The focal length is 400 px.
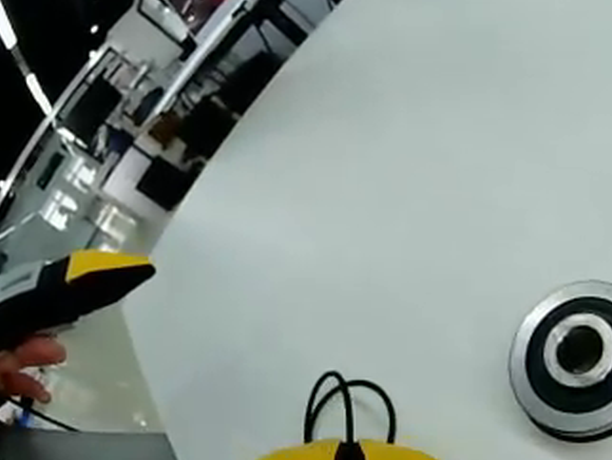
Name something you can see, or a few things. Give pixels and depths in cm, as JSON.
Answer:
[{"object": "metal wheel", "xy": [588, 358], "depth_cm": 7.8}]

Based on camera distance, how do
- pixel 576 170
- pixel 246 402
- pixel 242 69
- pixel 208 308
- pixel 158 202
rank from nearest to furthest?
pixel 576 170, pixel 246 402, pixel 208 308, pixel 242 69, pixel 158 202

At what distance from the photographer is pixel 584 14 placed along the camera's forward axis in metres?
0.169

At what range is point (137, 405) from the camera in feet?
7.209

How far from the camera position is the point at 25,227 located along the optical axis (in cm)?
450.6

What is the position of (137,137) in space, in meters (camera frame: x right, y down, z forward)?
(-1.708, -0.923, 3.736)

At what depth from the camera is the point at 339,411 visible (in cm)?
14.9

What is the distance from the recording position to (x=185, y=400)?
0.238m

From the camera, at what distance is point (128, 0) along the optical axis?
4503 mm

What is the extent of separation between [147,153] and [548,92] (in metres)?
3.985

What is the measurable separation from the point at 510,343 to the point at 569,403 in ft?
0.129

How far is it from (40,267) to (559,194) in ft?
0.817

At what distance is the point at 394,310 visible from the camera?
15.9 cm

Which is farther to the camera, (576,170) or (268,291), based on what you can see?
(268,291)

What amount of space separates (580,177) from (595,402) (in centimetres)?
9.0

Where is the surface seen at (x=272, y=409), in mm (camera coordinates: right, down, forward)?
(-17, 84, 176)

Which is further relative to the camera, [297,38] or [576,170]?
[297,38]

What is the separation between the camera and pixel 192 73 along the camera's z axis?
57.4cm
